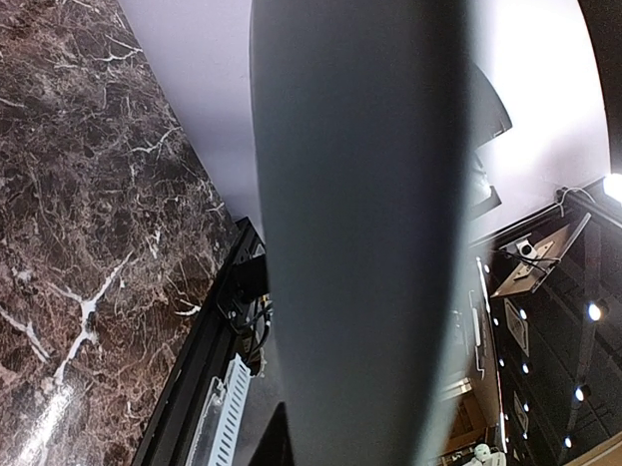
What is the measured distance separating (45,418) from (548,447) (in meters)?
6.368

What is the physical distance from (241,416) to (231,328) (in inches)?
5.02

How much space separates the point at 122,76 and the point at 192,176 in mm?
209

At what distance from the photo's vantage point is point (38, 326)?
19.3 cm

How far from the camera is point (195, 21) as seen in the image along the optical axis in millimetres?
571

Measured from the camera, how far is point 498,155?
0.667 m

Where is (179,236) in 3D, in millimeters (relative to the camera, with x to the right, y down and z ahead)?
(-181, 6, 449)

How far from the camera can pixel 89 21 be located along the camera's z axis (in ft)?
1.238

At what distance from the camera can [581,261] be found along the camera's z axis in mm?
3050

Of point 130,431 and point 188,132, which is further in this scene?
point 188,132

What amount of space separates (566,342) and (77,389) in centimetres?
504.6

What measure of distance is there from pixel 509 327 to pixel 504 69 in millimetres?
6115

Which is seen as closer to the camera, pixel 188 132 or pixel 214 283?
pixel 214 283

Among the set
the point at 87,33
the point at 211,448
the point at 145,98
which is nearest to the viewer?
the point at 211,448

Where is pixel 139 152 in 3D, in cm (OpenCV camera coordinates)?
(-23.6, -11.1, 42.2)

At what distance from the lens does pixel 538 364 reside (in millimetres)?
4320

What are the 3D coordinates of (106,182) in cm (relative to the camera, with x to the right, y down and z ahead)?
(-22.9, -5.7, 33.5)

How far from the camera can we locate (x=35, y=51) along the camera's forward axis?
0.849ft

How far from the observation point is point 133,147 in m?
0.413

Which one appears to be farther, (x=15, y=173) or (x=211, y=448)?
(x=211, y=448)

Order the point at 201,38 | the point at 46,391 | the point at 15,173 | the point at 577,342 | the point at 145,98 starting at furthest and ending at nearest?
the point at 577,342, the point at 201,38, the point at 145,98, the point at 15,173, the point at 46,391

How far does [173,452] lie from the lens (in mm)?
71

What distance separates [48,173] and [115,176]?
105 millimetres
